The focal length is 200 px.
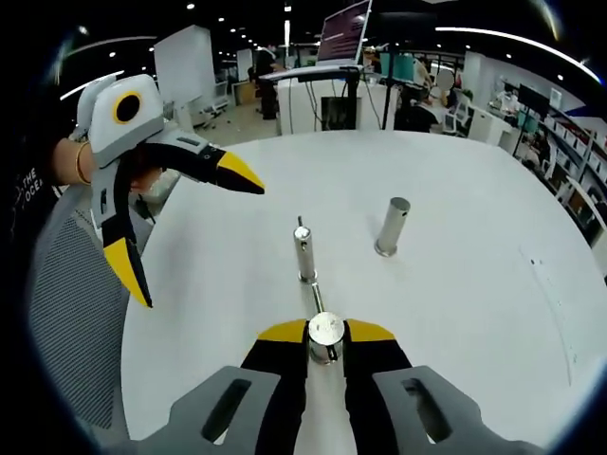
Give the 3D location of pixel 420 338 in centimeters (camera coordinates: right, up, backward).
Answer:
(9.3, -9.5, -14.3)

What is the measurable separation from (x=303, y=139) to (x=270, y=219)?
270 millimetres

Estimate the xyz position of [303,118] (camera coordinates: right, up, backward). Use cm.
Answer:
(-12.6, 118.7, -187.5)

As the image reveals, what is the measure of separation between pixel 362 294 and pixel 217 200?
24.8 centimetres

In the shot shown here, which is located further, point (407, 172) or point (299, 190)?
point (407, 172)

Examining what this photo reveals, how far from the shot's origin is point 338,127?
82.64 inches

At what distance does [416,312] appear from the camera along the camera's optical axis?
0.527 ft

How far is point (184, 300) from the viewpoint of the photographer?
0.170 meters

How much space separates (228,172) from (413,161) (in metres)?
0.355

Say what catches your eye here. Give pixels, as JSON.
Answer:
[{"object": "cotter pin", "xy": [317, 299]}]

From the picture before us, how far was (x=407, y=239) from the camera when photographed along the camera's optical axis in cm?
22.2

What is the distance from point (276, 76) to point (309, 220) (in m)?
0.388

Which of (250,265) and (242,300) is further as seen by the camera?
(250,265)

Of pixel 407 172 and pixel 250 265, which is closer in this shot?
pixel 250 265

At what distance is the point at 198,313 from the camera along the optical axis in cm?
16.3

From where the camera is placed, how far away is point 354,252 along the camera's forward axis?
21.2 cm

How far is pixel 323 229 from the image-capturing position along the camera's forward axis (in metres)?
0.236

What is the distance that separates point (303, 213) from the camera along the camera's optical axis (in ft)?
0.840
